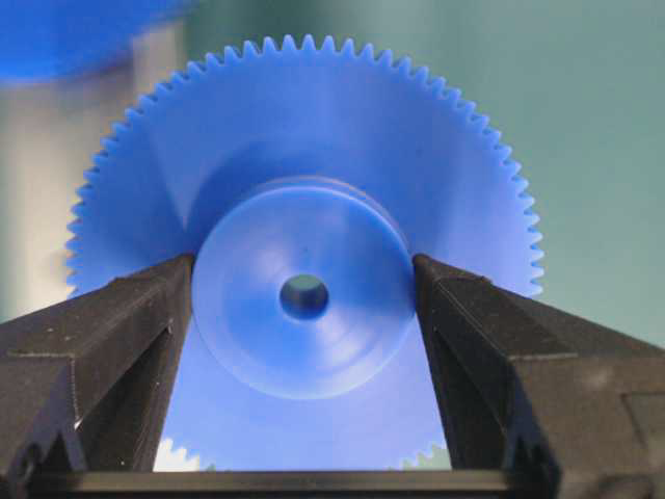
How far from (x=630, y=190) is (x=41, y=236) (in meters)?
0.25

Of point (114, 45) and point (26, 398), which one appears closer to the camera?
point (26, 398)

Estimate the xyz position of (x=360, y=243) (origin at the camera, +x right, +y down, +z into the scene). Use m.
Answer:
(0.009, 0.000, 0.155)

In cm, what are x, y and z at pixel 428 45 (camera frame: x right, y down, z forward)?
(4.5, -8.3, 27.4)

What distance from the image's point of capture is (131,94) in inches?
10.40

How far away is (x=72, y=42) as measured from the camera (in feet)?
0.70

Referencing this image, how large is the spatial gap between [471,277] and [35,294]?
200 millimetres

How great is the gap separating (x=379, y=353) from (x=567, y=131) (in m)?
0.17

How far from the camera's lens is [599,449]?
7.8 cm

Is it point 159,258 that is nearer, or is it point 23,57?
point 159,258

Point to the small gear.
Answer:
[301,135]

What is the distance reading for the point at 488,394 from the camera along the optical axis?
0.10 metres

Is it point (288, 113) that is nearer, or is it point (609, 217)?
point (288, 113)

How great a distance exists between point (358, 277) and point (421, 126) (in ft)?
0.14

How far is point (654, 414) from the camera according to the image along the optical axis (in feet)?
0.28

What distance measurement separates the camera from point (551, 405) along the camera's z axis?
88mm

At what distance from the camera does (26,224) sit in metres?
0.27

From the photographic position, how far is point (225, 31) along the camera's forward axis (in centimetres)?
26.8
